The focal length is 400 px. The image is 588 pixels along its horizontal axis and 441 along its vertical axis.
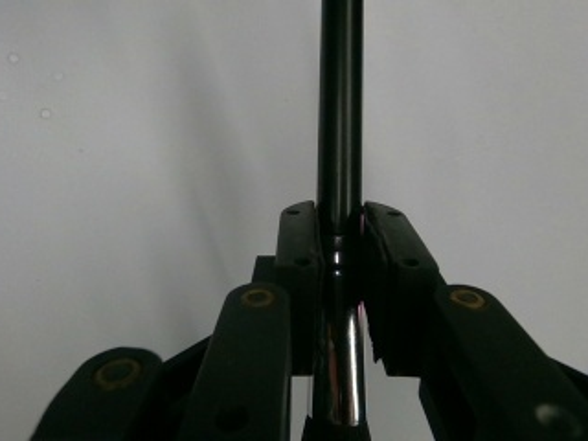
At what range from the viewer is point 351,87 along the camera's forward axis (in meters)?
0.09

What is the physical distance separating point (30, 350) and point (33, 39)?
0.11m

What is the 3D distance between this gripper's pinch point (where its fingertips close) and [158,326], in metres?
0.08

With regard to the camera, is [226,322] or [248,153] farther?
[248,153]

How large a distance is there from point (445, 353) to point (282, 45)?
15.1 cm

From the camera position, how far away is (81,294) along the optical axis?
145 millimetres

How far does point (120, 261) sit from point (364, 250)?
0.330 feet

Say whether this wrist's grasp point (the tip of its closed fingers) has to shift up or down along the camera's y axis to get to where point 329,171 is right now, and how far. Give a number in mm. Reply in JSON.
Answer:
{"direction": "up", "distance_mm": 18}

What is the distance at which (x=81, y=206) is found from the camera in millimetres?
147

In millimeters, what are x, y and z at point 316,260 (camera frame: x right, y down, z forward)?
(4, 7, 75)

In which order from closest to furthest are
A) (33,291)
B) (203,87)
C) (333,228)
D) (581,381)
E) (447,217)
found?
1. (581,381)
2. (333,228)
3. (33,291)
4. (203,87)
5. (447,217)

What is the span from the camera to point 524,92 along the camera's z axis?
21.1cm

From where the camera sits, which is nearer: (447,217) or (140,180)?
(140,180)

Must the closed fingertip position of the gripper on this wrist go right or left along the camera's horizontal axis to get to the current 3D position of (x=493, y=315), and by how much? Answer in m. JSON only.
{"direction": "right", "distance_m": 0.021}

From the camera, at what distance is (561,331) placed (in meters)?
0.20

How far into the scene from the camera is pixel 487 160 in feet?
0.65

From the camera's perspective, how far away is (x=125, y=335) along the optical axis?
147 mm

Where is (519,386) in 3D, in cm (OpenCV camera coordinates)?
(2.9, 2.1, 5.0)

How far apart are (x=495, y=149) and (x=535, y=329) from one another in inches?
3.68

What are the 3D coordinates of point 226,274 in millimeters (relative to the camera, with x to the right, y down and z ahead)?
(-26, 21, 158)

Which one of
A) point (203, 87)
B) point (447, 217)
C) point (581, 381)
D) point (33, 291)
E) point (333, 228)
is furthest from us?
point (447, 217)

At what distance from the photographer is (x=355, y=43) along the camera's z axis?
92 mm

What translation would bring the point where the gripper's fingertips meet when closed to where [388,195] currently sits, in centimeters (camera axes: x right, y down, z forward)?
(3.1, -1.8, 6.9)

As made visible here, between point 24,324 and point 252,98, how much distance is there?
0.391 ft

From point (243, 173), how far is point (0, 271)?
92 millimetres

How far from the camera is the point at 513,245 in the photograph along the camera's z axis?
0.651 ft
